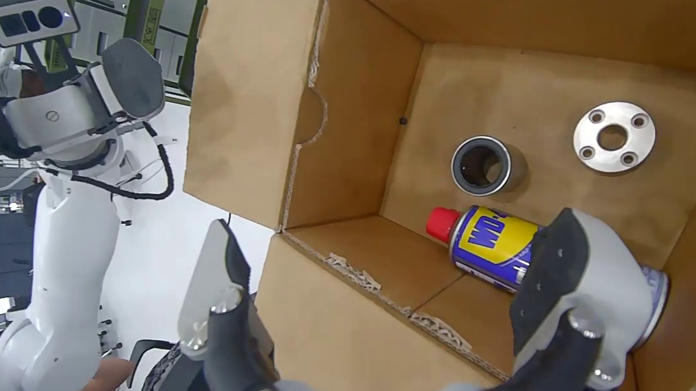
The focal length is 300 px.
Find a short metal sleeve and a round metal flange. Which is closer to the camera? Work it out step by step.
Short metal sleeve: at (486, 166), depth ≈ 29.3 cm
Round metal flange: at (612, 137), depth ≈ 24.7 cm
Comparison: 24.7 < 29.3
Closer to the camera: round metal flange
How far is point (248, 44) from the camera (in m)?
0.276
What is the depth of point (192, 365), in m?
0.077
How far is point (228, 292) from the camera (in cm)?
8.7
